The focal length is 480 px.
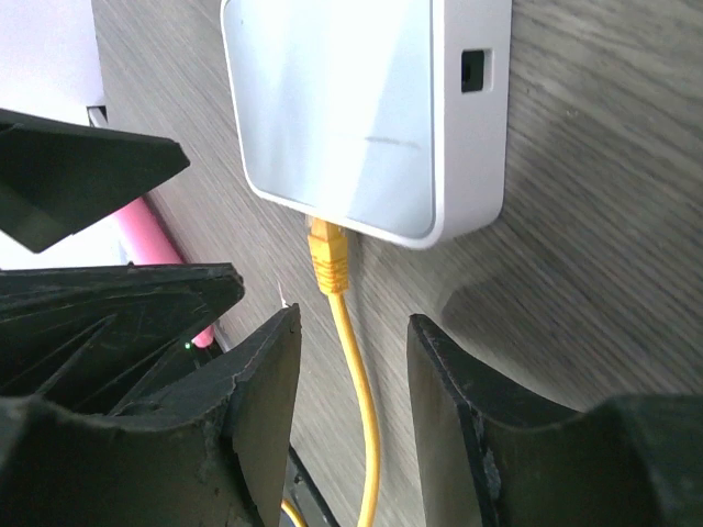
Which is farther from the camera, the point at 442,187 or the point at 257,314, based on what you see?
the point at 257,314

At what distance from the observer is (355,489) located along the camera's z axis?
240 millimetres

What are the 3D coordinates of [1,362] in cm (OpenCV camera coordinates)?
(-8.9, 2.5, 12.1)

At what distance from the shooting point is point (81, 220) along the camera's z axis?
20.1 cm

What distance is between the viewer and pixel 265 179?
170 mm

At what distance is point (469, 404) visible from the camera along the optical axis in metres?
0.07

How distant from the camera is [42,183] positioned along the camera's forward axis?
0.606ft

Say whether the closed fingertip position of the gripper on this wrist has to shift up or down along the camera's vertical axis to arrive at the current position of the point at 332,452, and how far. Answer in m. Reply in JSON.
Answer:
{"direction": "down", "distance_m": 0.083}

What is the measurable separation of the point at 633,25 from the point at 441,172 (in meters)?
0.04

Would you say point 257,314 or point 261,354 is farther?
point 257,314

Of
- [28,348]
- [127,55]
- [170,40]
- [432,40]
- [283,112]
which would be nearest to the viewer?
[432,40]

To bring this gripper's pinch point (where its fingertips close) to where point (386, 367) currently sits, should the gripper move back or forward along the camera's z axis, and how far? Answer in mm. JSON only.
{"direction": "forward", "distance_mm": 34}

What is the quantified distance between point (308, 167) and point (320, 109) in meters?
0.02

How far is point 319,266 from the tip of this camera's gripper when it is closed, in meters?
0.03

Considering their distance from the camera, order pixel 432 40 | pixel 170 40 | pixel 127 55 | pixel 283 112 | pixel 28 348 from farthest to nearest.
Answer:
1. pixel 127 55
2. pixel 170 40
3. pixel 283 112
4. pixel 28 348
5. pixel 432 40

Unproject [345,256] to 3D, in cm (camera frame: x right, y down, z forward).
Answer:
(-0.2, -0.3, 17.0)

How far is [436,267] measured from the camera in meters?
0.14

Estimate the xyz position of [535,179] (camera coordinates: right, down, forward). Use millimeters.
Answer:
(42, -19, 109)

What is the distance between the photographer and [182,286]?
13.6 cm

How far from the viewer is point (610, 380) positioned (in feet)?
0.35

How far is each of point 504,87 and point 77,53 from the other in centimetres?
50.2

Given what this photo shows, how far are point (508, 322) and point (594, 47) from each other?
0.07m

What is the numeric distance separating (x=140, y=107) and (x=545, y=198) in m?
0.33

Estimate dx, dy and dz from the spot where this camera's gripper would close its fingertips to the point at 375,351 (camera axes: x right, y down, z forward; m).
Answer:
(0.010, 0.018, 0.038)

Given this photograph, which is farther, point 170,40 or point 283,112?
point 170,40

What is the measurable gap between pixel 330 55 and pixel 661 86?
7.4 cm

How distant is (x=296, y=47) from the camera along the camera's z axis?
13.0cm
